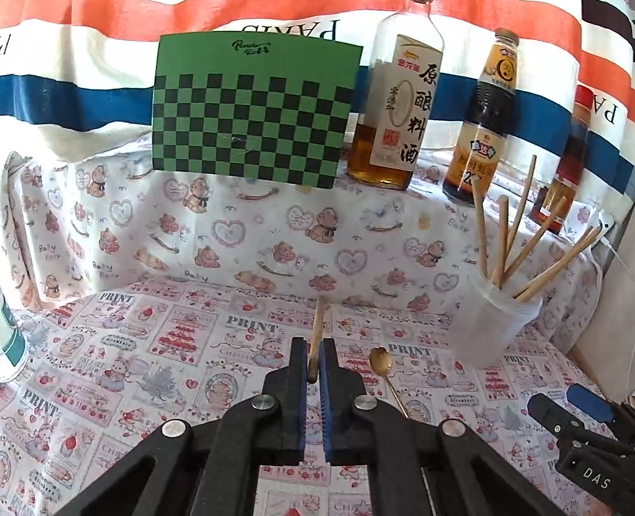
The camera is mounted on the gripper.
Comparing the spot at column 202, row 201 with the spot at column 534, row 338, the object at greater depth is the spot at column 534, row 338.
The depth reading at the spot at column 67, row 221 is 0.270 m.
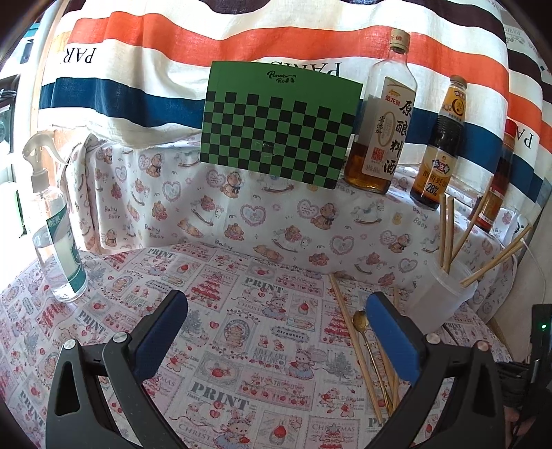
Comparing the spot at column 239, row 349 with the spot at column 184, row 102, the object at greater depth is the spot at column 184, row 102.
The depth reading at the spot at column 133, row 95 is 0.236 m.
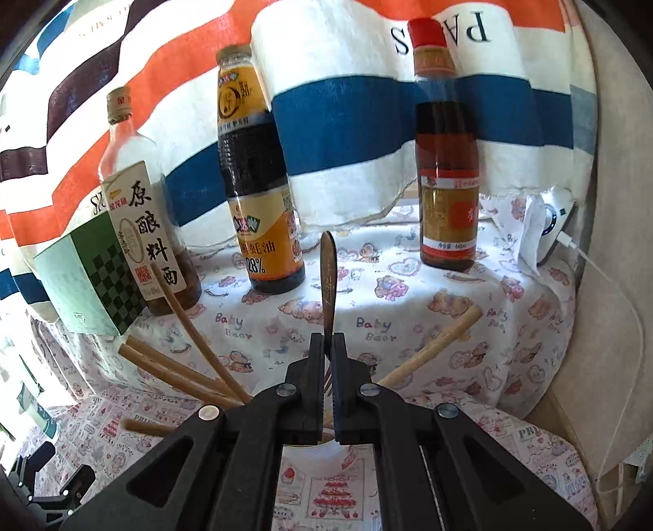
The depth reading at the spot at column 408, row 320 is 0.209 m.
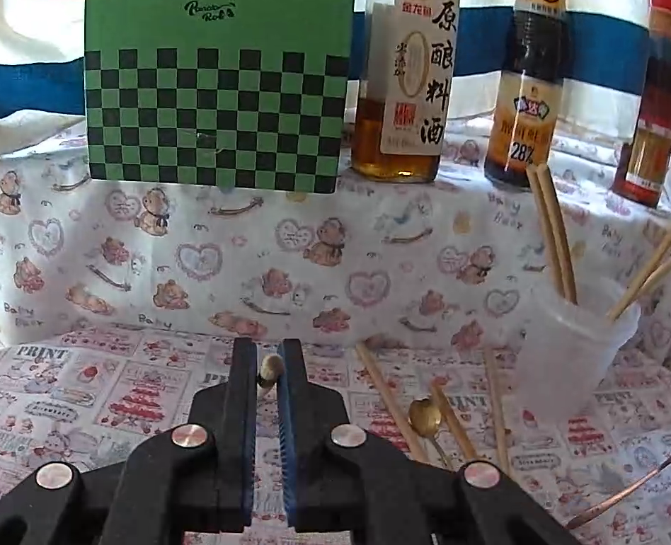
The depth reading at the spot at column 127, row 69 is 0.230 m.
